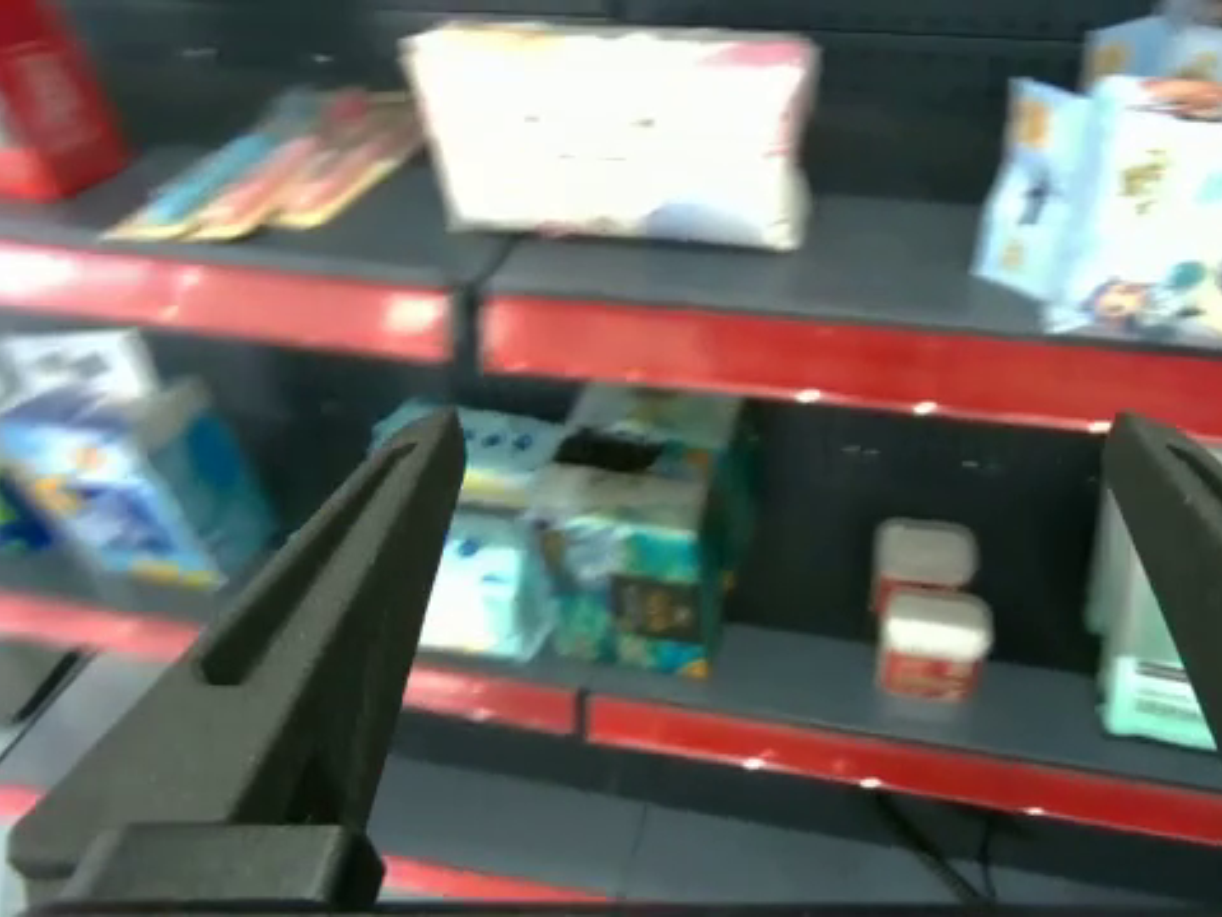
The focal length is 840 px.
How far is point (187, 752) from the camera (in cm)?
7.5
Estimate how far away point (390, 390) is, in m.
0.841
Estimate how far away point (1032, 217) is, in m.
0.416
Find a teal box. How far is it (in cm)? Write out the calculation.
Location: (131, 467)
Edges: (83, 390), (201, 587)
Apparent size = sqrt((201 - 83)**2 + (587 - 390)**2) = 230 px
Real size ~ 19.1 cm
Depth = focal length * real size / apparent size = 840 * 19.1 / 230 = 69.8 cm
